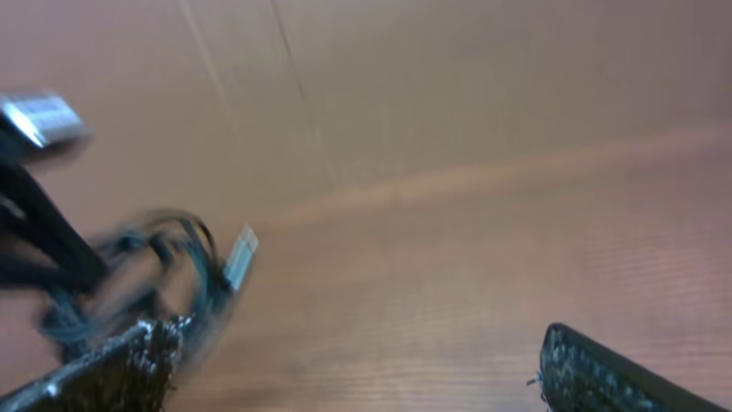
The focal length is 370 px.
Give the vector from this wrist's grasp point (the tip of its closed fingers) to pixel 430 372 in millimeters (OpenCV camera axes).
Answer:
(59, 111, 226)

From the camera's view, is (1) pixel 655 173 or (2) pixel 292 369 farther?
(1) pixel 655 173

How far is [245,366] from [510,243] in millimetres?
323

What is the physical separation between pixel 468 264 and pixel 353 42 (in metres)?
0.37

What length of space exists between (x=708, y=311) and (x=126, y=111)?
82.4 centimetres

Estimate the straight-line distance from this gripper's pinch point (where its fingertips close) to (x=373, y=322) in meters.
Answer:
0.31

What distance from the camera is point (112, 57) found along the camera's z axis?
1.992 ft

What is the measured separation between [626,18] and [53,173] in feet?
3.37

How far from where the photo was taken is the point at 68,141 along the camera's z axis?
0.26 metres

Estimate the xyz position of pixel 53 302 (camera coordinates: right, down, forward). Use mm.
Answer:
(-189, 60, 225)

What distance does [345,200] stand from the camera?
63.8cm

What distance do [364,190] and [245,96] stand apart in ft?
0.84

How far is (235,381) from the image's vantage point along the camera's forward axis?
368mm

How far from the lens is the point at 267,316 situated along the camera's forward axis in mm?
440

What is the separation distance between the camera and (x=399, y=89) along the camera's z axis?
588 millimetres

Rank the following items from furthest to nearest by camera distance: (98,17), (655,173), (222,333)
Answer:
(98,17), (655,173), (222,333)

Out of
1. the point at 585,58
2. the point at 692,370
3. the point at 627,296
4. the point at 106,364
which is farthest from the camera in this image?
the point at 585,58

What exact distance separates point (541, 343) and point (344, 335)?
18.4 cm

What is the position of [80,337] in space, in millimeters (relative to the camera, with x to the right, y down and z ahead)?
(-168, 79, 219)

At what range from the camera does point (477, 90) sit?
0.58 m

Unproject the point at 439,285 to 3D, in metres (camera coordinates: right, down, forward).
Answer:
(0.084, 0.089, 0.407)

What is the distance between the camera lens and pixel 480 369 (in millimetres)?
311

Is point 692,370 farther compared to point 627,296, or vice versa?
point 627,296

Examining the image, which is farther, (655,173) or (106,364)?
(655,173)

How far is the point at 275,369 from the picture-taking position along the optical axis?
369 mm

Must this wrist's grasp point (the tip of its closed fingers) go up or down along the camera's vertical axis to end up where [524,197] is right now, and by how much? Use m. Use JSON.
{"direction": "up", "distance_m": 0.044}

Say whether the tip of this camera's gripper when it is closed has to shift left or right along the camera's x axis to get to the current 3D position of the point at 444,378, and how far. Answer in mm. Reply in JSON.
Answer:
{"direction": "right", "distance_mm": 69}
